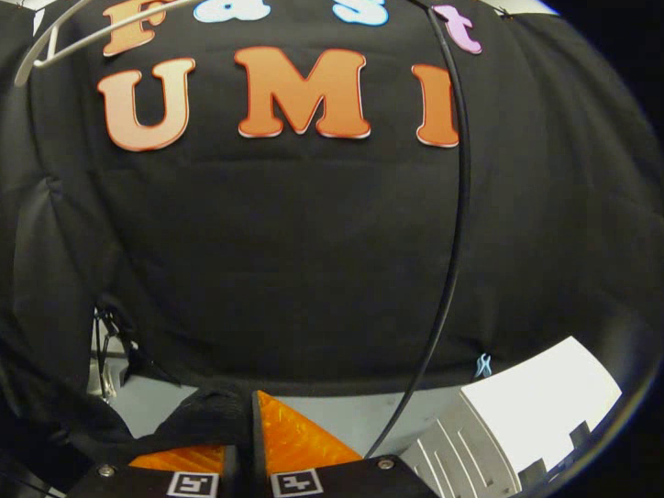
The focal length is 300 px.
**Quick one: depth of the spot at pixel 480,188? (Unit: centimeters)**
90.8

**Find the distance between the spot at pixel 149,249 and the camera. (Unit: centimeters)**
80.6

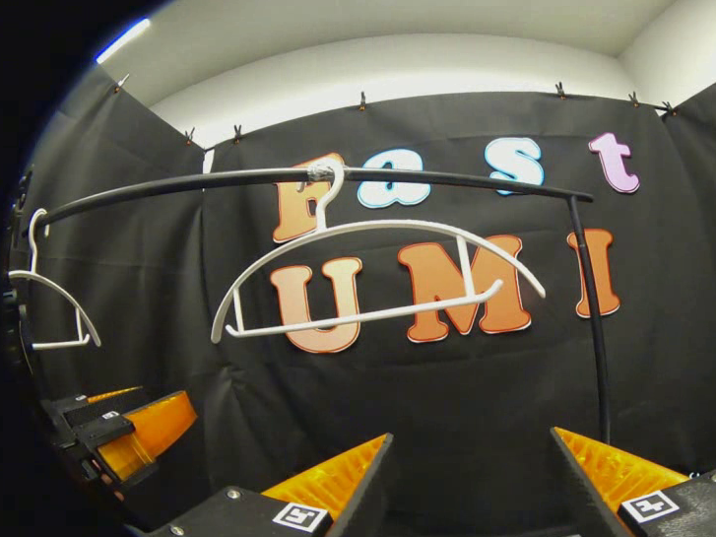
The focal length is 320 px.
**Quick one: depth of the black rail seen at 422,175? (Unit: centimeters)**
38.6

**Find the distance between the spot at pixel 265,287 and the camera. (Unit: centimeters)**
111.3

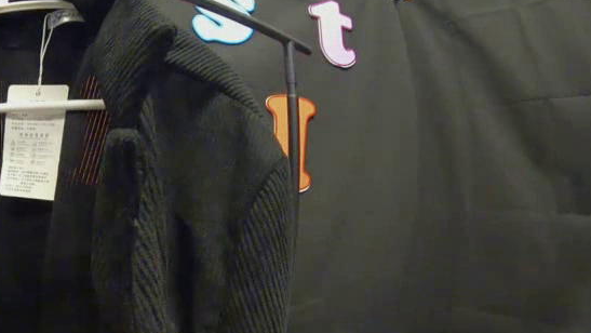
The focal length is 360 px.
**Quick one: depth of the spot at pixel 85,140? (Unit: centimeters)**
20.3

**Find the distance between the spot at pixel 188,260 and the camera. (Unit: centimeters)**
19.7

